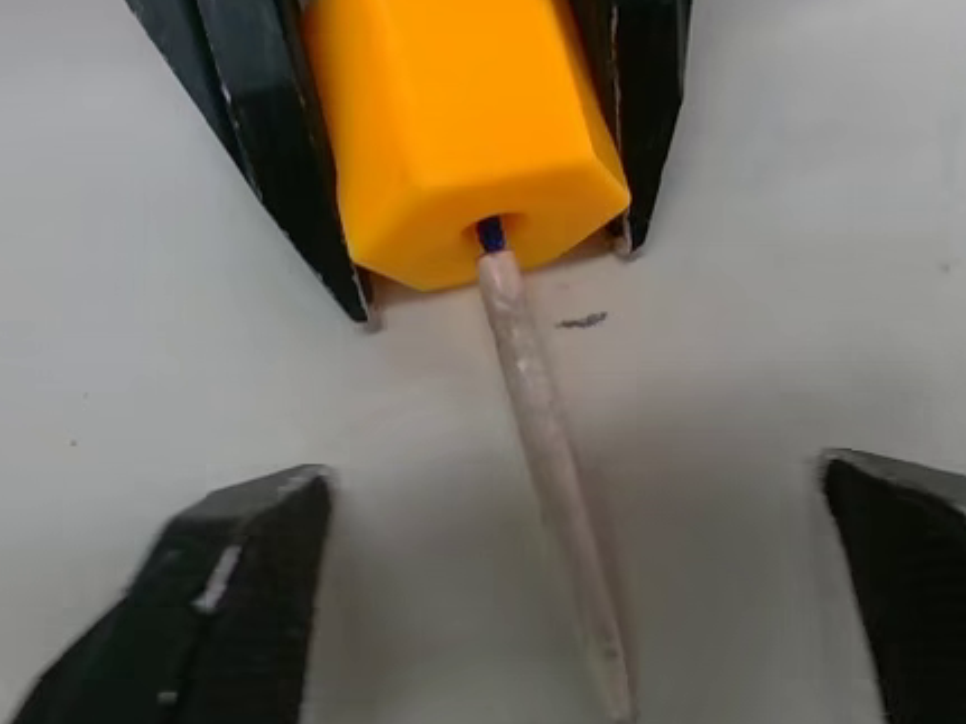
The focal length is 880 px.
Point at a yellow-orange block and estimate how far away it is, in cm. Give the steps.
Position in the image: (456, 90)
Edges: (328, 124), (583, 62)
Size in the image = √((583 - 328)² + (124 - 62)²) = 262 px
Actual size ≈ 2.7 cm
Distance from the camera = focal length · actual size / size in the image = 880 · 2.7 / 262 = 9.1 cm
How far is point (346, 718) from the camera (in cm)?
9.7
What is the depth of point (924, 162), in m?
0.111
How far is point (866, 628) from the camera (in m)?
0.096
